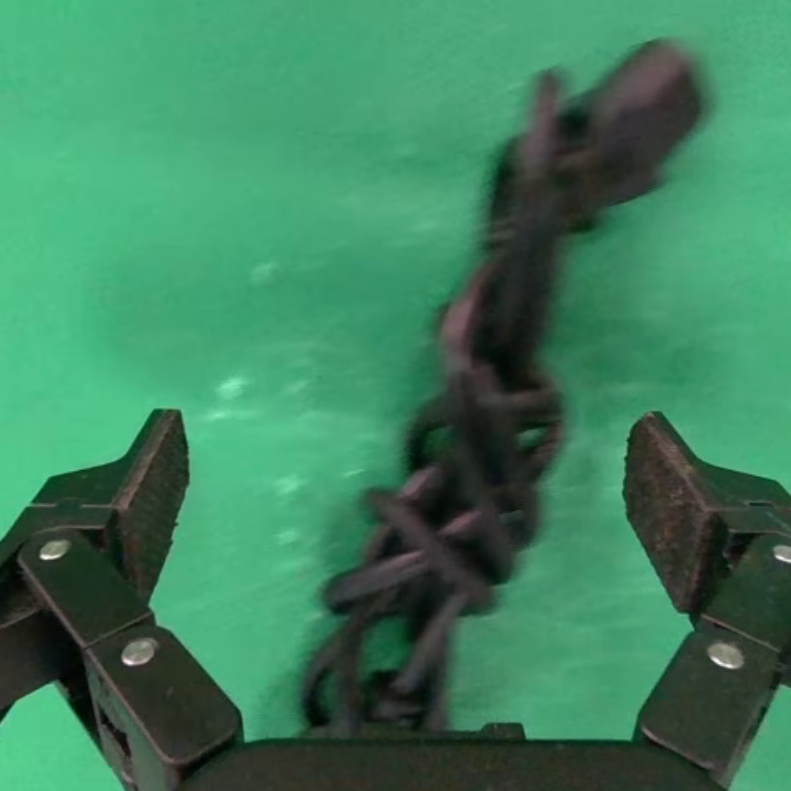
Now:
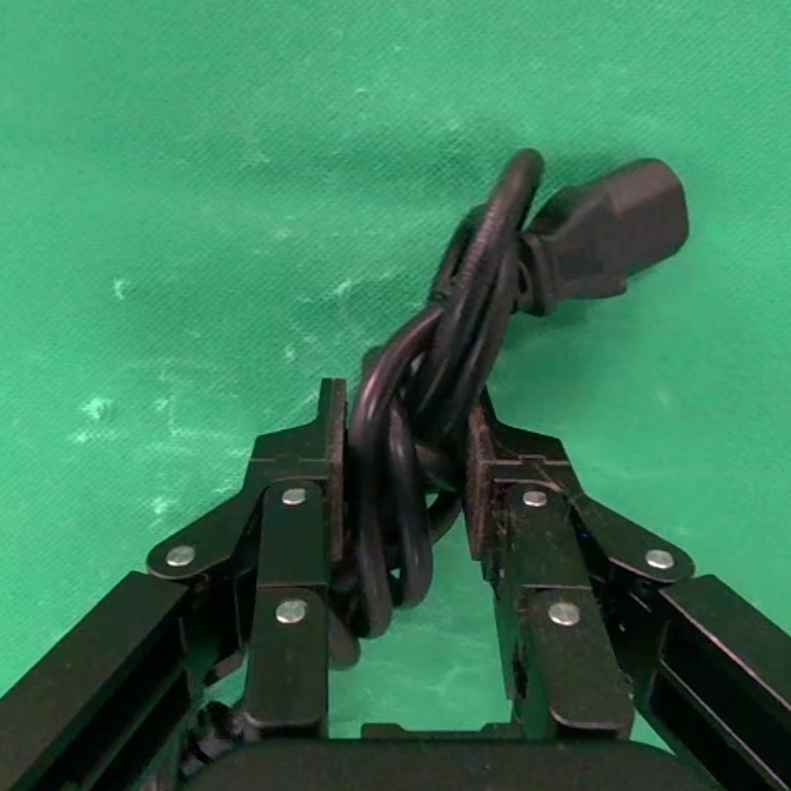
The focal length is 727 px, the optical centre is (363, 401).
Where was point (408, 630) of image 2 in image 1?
[526, 617]
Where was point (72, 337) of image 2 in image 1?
[213, 318]
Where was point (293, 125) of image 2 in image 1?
[443, 120]
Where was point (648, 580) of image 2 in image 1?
on the gripper
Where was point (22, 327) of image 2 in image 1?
[166, 307]
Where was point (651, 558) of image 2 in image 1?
moved
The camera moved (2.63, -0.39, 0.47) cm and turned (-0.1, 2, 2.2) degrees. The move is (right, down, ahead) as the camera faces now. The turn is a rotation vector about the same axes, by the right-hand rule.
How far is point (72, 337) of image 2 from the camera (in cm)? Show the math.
Same point in image 1: (213, 318)
Lens distortion: small
Without the rotation = (213, 318) rotated by (0.1, -2, -2.2) degrees = (183, 322)
Shift in x = 183 - 72 = 111 px
Pixels from centre = 183 - 363 = -180 px
Depth = (focal length · move right - pixels from centre · move ahead) / shift = (727 · 2.63 - (-180) · 0.47) / 111 = (1912.01 - (-84.6)) / 111 = 1996.61 / 111 = 18.0 cm
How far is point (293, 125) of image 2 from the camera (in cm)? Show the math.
Same point in image 1: (443, 120)
Lens distortion: small
Without the rotation = (443, 120) rotated by (0.1, -2, -2.2) degrees = (407, 117)
Shift in x = 407 - 293 = 114 px
Pixels from centre = 407 - 363 = 44 px
Depth = (focal length · move right - pixels from centre · move ahead) / shift = (727 · 2.63 - 44 · 0.47) / 114 = (1912.01 - 20.68) / 114 = 1891.33 / 114 = 16.6 cm
